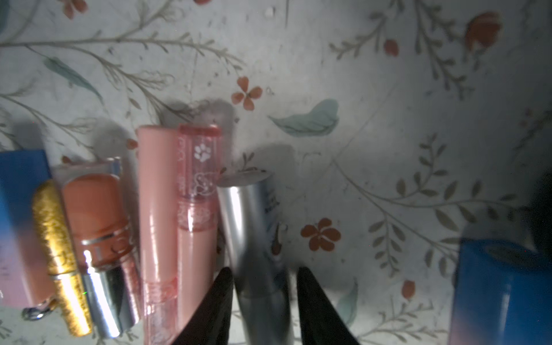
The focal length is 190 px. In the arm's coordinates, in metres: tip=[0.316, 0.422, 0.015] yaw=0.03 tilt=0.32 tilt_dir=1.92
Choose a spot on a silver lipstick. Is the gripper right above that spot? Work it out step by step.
Silver lipstick: pixel (248, 215)
Spot straight below the gripper: (269, 279)
Error right in the image ≈ -0.006 m
Error up in the image ≈ 0.037 m
Image right, in the arm's axes = (cos(yaw), sin(yaw)) = (cos(0.03), sin(0.03)) = (1.000, 0.030)
Image up, in the arm's axes = (-sin(yaw), cos(yaw)) = (-0.030, 1.000)
Move = error right × image right + error up × image up = -0.006 × (1.000, 0.030) + 0.037 × (-0.030, 1.000) = (-0.007, 0.037) m
Target = tip + move = (0.316, 0.422) + (-0.007, 0.037) = (0.309, 0.459) m
Distance to move = √((-0.007)² + 0.037²) = 0.038 m
Lined up (within 0.02 m)? 0.038 ≥ 0.02, so no
